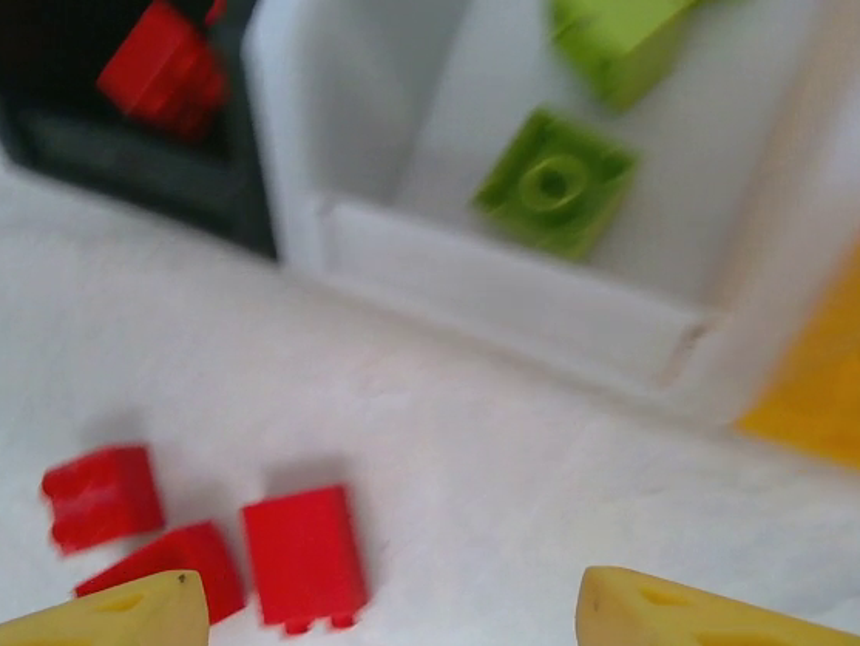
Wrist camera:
Q1. Which is farther from the robot gripper's fingertips: the black container located at 33,54, or the white container located at 389,104?
A) the black container
B) the white container
A1. A

Q2. Does a move to the right take the gripper toward the red lego located at 311,580?
A) No
B) Yes
A2. A

Q3. To be placed on the white container located at 389,104, does the red lego located at 311,580 have to go down or up in the frame?
A) up
B) down
A3. A

Q4. Is the gripper's fingertip position past the red lego located at 311,580 after moving 0.1 m forward?
A) No
B) Yes
A4. B

